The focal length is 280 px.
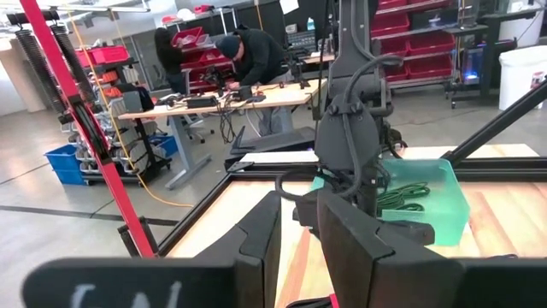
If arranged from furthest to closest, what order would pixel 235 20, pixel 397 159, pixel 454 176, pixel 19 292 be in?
pixel 235 20, pixel 19 292, pixel 397 159, pixel 454 176

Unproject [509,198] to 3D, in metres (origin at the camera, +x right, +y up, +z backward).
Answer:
(0.433, -0.076, -0.507)

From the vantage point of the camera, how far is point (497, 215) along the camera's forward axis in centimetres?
47.3

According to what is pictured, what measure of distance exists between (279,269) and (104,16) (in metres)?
5.294

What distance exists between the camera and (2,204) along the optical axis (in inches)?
125.87

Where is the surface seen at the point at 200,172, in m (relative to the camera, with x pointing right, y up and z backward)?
(-0.851, -0.176, -3.125)

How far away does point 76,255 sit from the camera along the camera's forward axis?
2093 millimetres

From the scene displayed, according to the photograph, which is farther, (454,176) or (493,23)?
(493,23)

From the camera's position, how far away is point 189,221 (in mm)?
605

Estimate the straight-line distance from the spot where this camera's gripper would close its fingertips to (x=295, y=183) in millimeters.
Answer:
593

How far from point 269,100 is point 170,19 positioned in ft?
12.357

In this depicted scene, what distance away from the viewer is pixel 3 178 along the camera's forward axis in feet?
12.377

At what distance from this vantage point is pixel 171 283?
36mm

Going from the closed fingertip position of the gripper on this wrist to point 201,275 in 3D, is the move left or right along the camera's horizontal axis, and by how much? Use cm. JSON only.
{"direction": "left", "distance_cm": 2.0}

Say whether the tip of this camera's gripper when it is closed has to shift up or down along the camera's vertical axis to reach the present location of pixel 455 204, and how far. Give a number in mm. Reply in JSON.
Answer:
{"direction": "down", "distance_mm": 61}

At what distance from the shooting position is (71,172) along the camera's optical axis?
10.858ft

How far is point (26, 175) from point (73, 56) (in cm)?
499.6

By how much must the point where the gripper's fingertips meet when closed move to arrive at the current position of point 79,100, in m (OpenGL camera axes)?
(-0.182, 0.068, -0.130)

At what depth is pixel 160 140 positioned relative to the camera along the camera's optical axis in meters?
3.340

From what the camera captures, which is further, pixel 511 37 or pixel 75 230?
pixel 511 37

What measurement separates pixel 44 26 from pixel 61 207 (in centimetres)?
345.8

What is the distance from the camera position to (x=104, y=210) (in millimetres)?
2686

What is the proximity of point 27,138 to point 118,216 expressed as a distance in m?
3.689

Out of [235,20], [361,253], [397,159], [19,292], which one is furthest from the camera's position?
[235,20]

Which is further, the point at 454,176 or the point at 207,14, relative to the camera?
the point at 207,14

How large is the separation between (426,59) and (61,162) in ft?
16.712

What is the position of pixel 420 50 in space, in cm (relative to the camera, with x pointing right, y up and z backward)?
(209.5, 154.0, -396.7)
